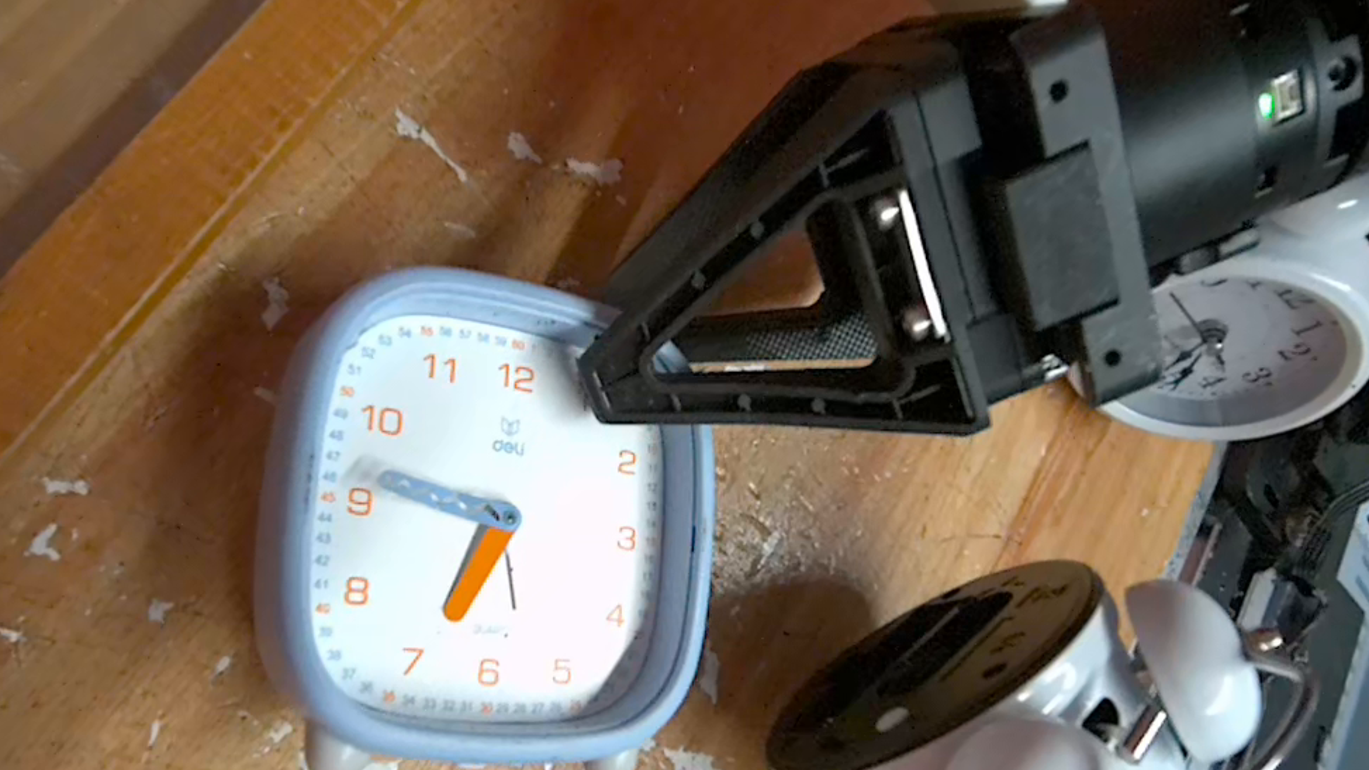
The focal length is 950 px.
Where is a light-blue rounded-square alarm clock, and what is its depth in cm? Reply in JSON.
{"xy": [484, 549], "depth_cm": 19.0}
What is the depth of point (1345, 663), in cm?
38.9
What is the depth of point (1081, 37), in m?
0.165
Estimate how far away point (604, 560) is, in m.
0.201
